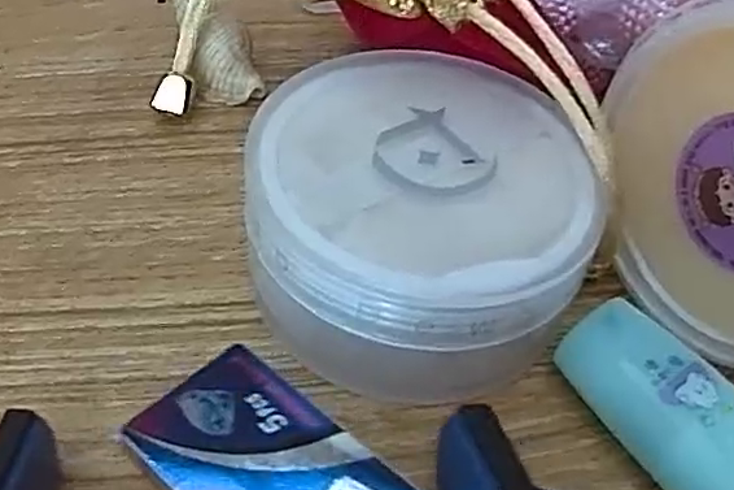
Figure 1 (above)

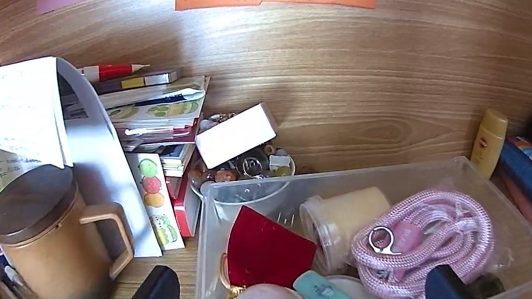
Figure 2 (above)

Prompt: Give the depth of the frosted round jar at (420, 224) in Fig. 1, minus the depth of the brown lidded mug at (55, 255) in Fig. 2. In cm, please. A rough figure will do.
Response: -5 cm

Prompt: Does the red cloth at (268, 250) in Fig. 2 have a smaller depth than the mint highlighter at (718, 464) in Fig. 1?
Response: no

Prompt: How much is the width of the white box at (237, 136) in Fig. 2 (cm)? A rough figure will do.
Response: 3 cm

